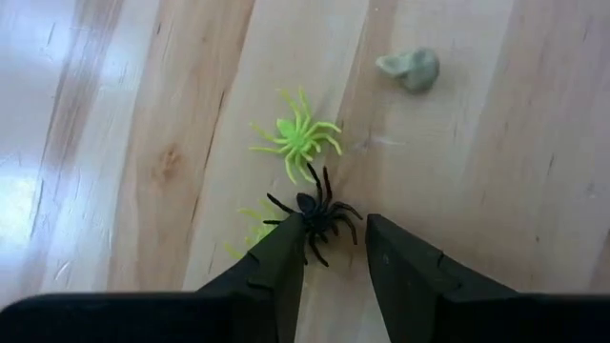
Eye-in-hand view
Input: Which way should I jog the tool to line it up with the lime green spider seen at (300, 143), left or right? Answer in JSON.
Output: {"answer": "left"}
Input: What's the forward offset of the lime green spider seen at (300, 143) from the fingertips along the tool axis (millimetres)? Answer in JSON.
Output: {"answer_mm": 13}
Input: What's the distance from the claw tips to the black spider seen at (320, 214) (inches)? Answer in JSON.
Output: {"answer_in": 0.3}
